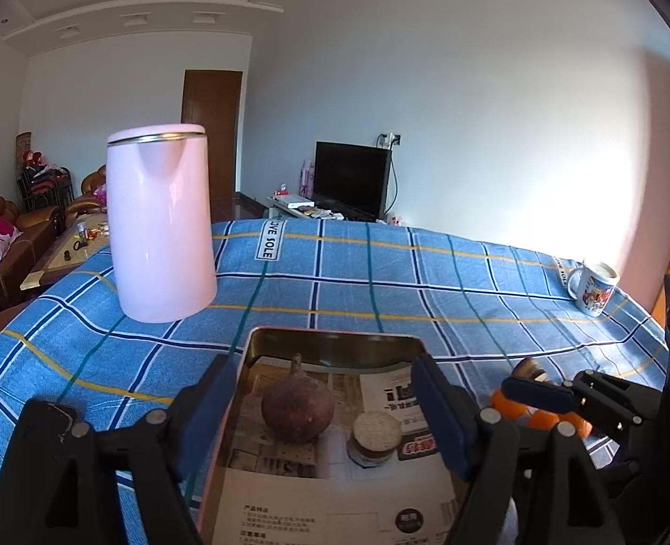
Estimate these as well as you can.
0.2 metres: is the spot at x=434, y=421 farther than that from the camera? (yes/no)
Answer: no
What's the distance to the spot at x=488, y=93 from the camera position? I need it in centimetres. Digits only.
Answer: 110.4
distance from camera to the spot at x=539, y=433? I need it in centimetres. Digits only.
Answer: 6.5
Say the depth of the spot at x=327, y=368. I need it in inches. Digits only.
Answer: 10.1
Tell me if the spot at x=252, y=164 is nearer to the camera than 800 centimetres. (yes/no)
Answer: yes
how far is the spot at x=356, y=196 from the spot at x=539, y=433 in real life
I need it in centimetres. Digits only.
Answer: 186.1
